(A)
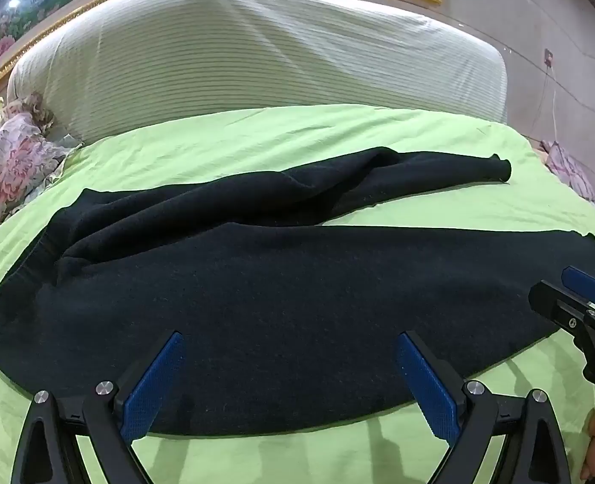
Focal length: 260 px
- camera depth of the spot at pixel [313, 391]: 15.9 cm
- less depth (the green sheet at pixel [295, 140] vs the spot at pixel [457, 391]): the spot at pixel [457, 391]
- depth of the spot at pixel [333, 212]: 30.3 cm
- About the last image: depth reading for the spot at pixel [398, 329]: 18.8 cm
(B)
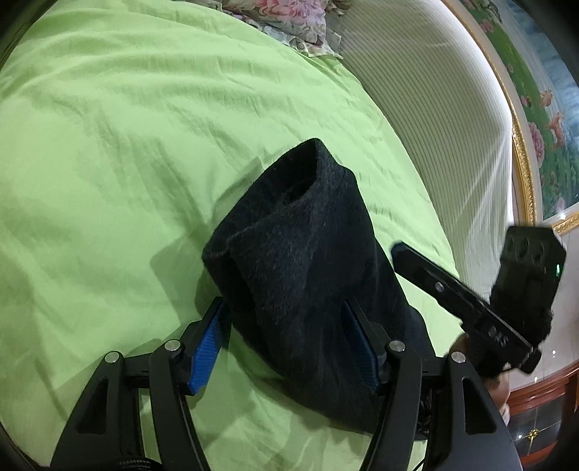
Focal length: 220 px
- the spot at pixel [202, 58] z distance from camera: 15.9 cm
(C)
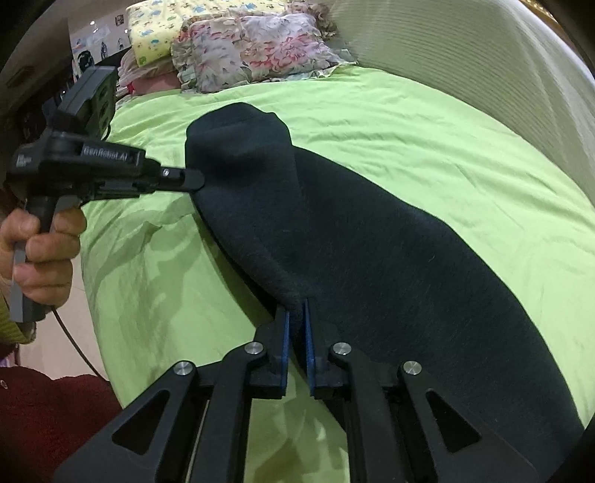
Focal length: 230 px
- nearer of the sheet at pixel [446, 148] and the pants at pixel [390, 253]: the pants
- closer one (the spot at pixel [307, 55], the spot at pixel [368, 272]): the spot at pixel [368, 272]
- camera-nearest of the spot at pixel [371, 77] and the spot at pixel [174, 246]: the spot at pixel [174, 246]
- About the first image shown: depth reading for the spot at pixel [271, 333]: 18.5 cm
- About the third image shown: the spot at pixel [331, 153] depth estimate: 25.6 cm
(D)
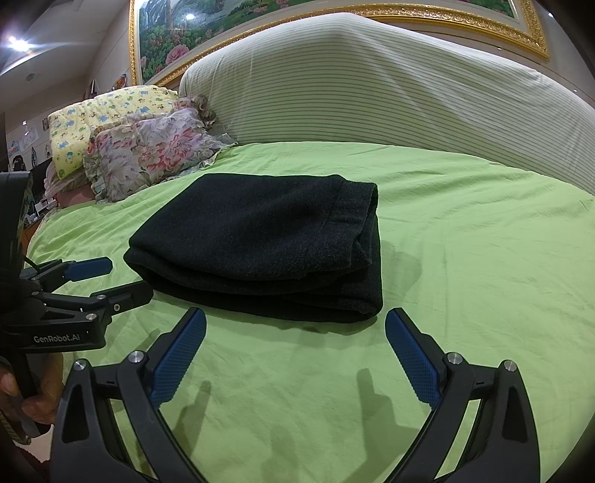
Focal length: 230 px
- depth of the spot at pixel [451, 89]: 30.4 cm
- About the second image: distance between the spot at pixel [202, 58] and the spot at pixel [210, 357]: 25.5 cm
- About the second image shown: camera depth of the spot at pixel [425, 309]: 32.3 cm
